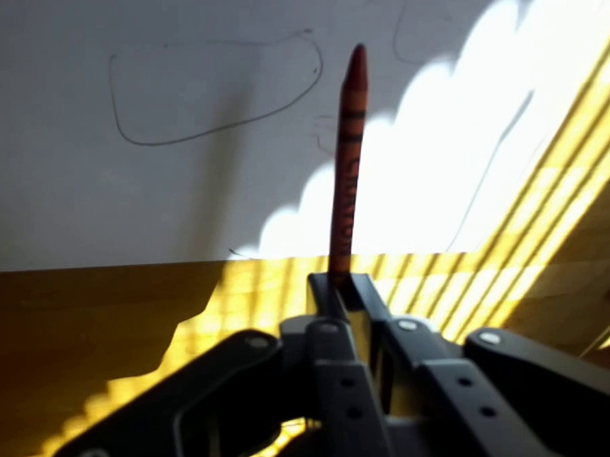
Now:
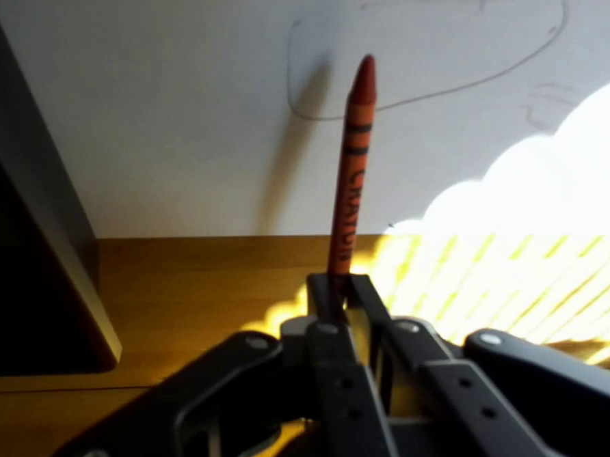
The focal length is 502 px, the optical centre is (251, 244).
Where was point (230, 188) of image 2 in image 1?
[77, 215]
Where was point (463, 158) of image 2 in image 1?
[278, 182]
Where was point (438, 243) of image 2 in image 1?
[277, 268]
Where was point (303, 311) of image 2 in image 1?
[169, 354]
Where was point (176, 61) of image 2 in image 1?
[12, 88]
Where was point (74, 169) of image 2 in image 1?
out of view
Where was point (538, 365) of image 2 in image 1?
on the gripper
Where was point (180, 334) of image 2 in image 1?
[45, 392]
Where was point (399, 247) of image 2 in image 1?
[245, 274]
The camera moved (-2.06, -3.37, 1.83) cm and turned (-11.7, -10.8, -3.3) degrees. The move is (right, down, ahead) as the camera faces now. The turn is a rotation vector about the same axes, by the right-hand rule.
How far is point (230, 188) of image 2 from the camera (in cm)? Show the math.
Match in image 1: (77, 215)
Lens distortion: small
Without the rotation = (77, 215) rotated by (11.7, 10.8, 3.3) degrees = (179, 106)
Parallax in y = 106 - 188 = -82 px
Pixels from centre = 106 - 244 = -138 px
Depth = (focal length × move down - pixels from centre × move ahead) / parallax = (502 × (-3.37) - (-138) × 1.83) / (-82) = (-1691.74 - (-252.54)) / (-82) = -1439.2 / (-82) = 17.6 cm
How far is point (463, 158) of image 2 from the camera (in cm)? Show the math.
Match in image 1: (278, 182)
Lens distortion: small
Without the rotation = (278, 182) rotated by (11.7, 10.8, 3.3) degrees = (386, 75)
Parallax in y = 75 - 158 = -83 px
Pixels from centre = 75 - 244 = -169 px
Depth = (focal length × move down - pixels from centre × move ahead) / parallax = (502 × (-3.37) - (-169) × 1.83) / (-83) = (-1691.74 - (-309.27)) / (-83) = -1382.47 / (-83) = 16.7 cm
